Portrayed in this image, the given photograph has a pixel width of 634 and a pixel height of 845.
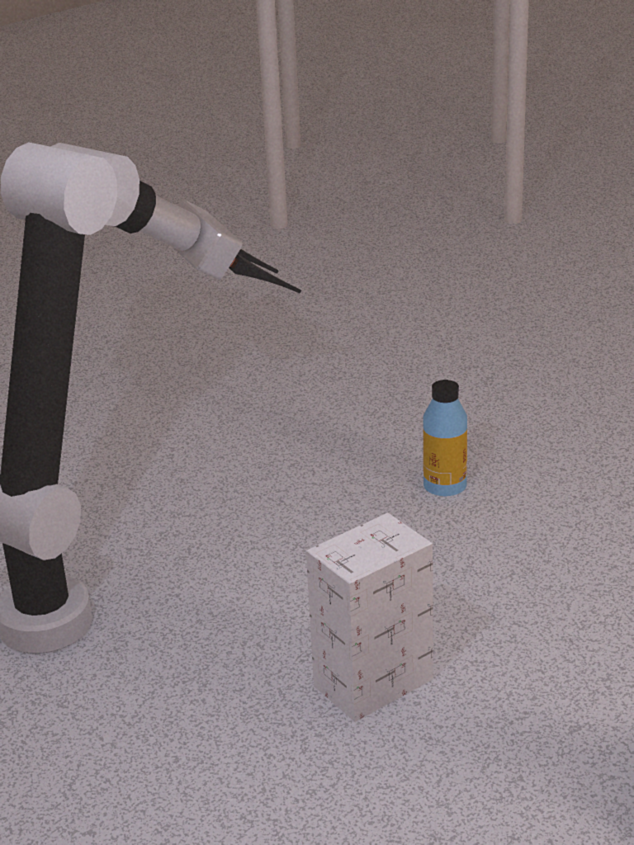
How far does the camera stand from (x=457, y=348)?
1941mm

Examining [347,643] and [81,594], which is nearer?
[347,643]

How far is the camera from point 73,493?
1379 millimetres

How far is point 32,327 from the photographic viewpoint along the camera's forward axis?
1.317 metres

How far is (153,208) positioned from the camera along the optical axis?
1.483 meters

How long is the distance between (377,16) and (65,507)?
7.677 feet

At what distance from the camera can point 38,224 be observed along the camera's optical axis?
1295mm

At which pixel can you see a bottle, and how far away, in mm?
(445,441), 1595 mm

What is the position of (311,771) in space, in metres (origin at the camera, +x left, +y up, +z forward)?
(0.005, -0.309, 1.264)

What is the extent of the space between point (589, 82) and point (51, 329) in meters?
1.884

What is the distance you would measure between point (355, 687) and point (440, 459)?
0.384 meters

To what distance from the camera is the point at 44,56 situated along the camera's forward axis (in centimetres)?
325.2

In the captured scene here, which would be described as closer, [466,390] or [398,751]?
[398,751]

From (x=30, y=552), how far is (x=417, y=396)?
0.642 m

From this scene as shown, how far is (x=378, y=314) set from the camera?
2.040 m

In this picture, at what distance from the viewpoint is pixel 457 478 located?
5.326ft

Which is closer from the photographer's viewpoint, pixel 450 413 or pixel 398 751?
pixel 398 751

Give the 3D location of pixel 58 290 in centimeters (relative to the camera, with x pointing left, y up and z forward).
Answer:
(23.7, 12.1, 131.0)
